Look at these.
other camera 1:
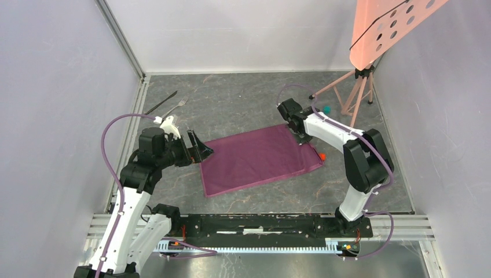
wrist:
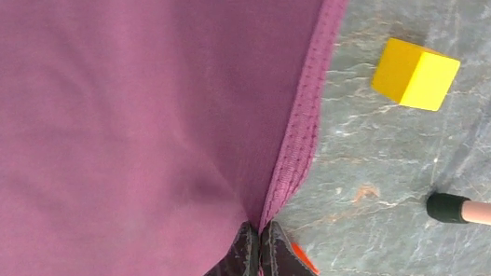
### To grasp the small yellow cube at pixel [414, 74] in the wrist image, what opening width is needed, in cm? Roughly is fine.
4 cm

